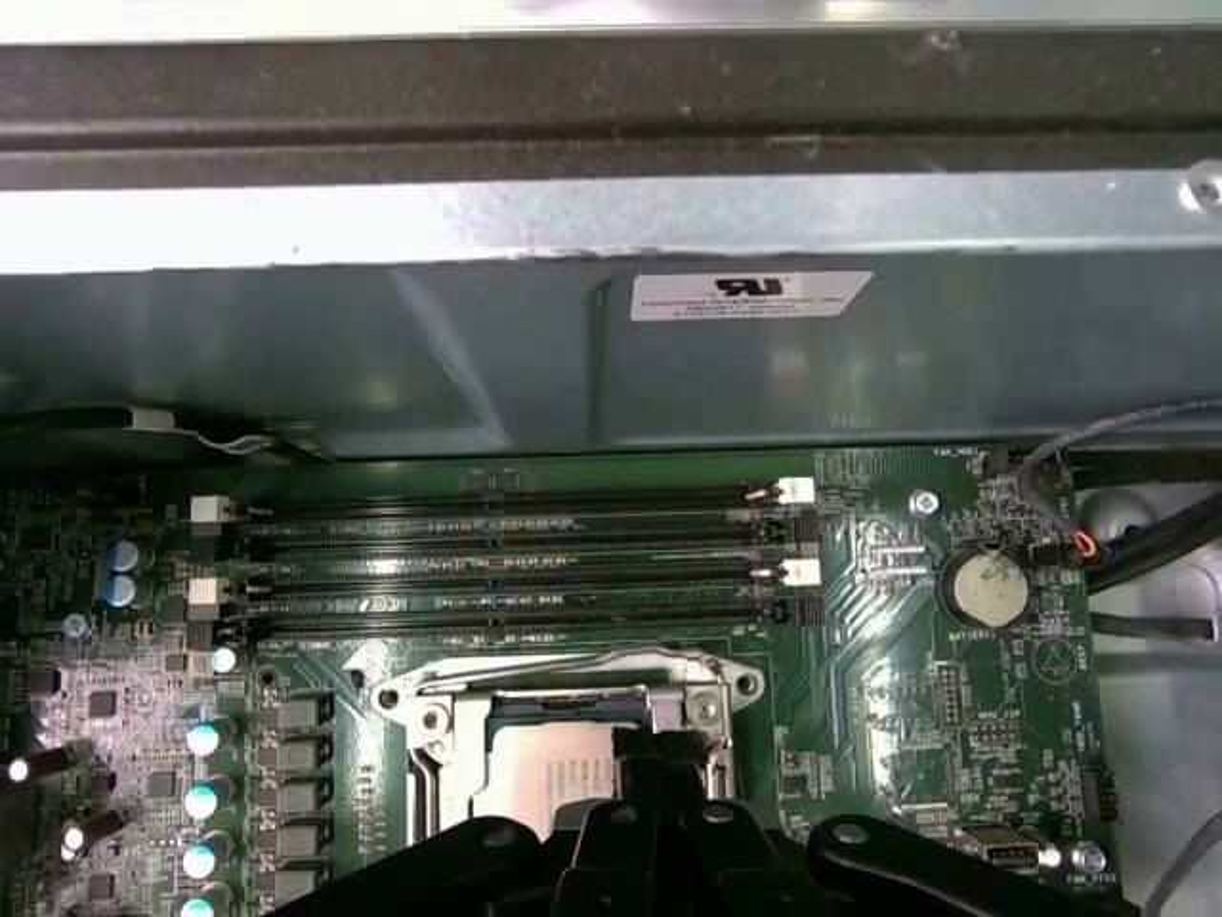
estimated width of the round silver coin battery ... 0.023 metres
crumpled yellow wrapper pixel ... Can't see any crumpled yellow wrapper
